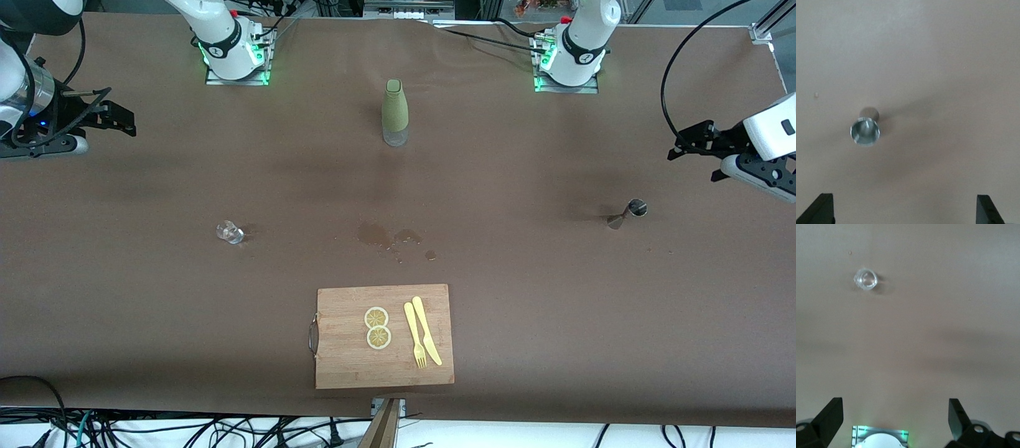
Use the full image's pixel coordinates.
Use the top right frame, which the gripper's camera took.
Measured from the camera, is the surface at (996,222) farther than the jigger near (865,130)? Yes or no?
No.
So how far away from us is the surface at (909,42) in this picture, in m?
0.496 m or so.
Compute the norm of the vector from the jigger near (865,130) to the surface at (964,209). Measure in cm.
Around 32.0 cm, point to point.
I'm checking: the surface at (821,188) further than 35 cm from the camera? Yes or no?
Yes.
